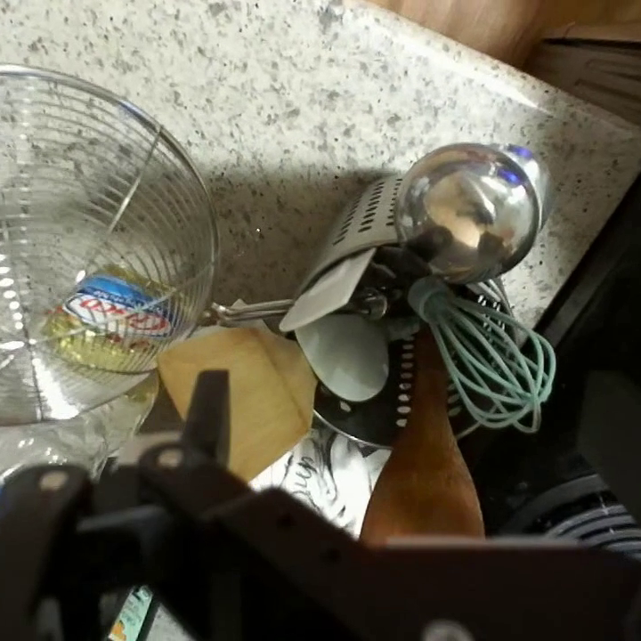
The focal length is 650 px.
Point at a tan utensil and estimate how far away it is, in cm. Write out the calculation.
Pixel: (262, 359)
Opposite edges: (203, 335), (292, 446)
Size in pixels = sqrt((292 - 203)**2 + (446 - 335)**2) = 142 px
Physical size ~ 6.3 cm
Depth = focal length * physical size / size in pixels = 650 * 6.3 / 142 = 28.8 cm
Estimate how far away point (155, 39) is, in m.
0.47
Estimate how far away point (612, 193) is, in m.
0.45
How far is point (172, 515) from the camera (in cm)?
10.6
